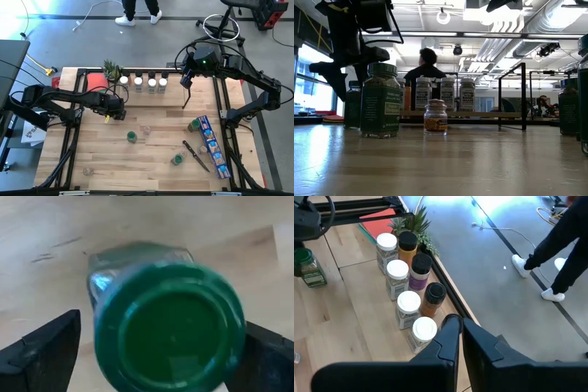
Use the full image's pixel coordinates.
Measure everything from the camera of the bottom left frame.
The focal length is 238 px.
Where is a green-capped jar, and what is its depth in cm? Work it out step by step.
Position in the image: (167, 333)
Edge pixels: (94, 330), (243, 314)
Span in pixels = sqrt((243 - 94)^2 + (330 - 314)^2) = 150 px
Actual span ≈ 4.3 cm
Depth = focal length * actual span / span in pixels = 238 * 4.3 / 150 = 6.8 cm
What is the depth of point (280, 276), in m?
0.185
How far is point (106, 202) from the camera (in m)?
0.160
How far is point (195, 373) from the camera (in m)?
0.068
